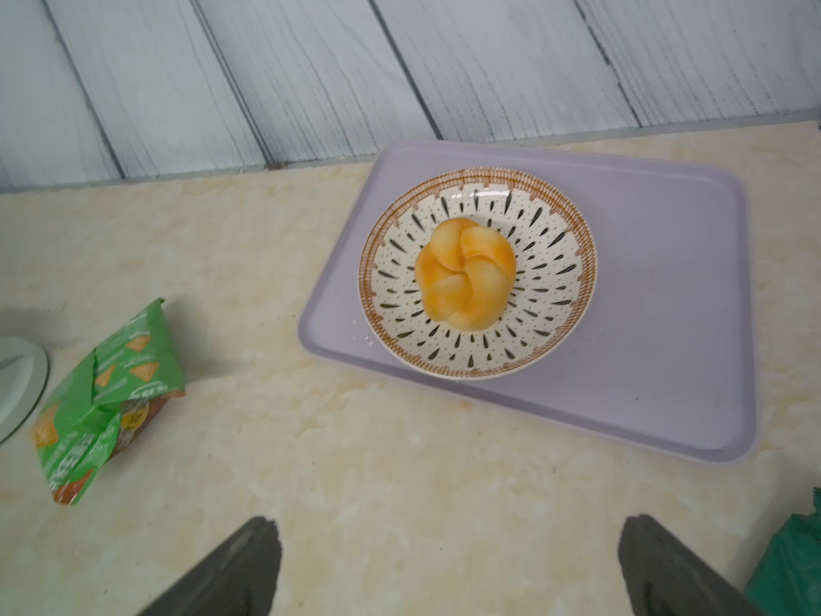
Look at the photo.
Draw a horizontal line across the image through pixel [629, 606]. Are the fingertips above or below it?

above

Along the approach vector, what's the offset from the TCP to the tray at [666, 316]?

approx. 20.4 centimeters

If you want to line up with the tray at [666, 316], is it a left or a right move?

right

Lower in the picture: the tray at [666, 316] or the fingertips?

the fingertips

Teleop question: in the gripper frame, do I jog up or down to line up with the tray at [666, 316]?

down

